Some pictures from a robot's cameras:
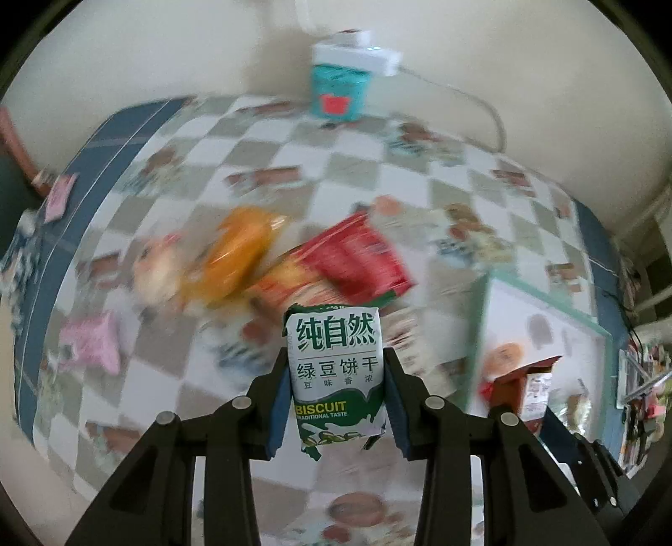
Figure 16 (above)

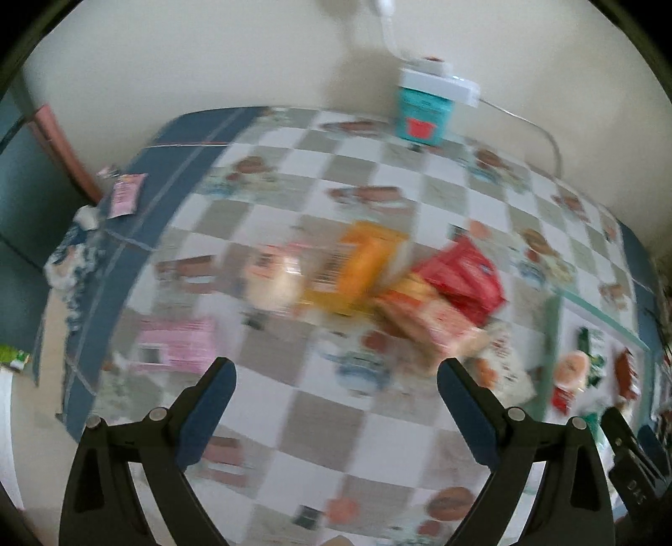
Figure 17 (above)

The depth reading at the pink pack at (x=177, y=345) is 19.7 cm.
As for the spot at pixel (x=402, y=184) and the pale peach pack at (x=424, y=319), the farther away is the spot at pixel (x=402, y=184).
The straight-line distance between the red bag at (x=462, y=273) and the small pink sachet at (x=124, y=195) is 48.9 cm.
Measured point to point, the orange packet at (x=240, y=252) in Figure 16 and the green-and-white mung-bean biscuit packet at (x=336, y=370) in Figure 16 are 13.8 cm apart.
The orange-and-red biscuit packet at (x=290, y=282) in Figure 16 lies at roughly 19.3 cm from the camera.
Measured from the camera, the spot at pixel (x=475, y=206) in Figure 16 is 29.5 cm away.
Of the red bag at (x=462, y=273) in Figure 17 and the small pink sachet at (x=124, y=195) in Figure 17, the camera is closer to the red bag.
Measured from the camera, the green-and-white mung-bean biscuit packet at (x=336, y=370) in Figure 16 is 10.3 cm away.
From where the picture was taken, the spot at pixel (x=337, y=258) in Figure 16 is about 20.4 cm away.
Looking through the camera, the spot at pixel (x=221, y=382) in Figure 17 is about 9.3 cm away.
